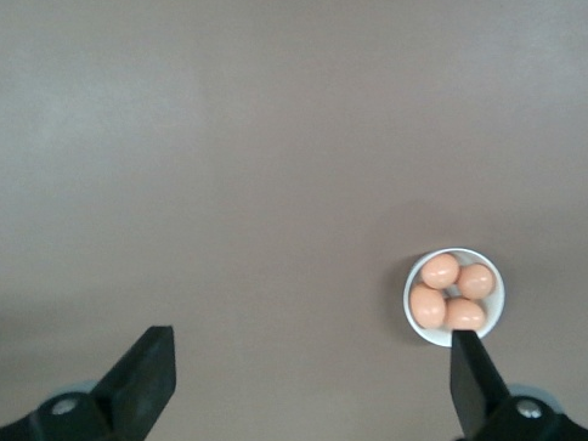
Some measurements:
**Question:** Confirm or deny: the brown egg near 427,303 is wider than 9.1 centimetres.
**Answer:** No

**Question:** From the camera, how far is the brown egg near 427,303, in cm? Roughly is fine. Number only.
**Answer:** 55

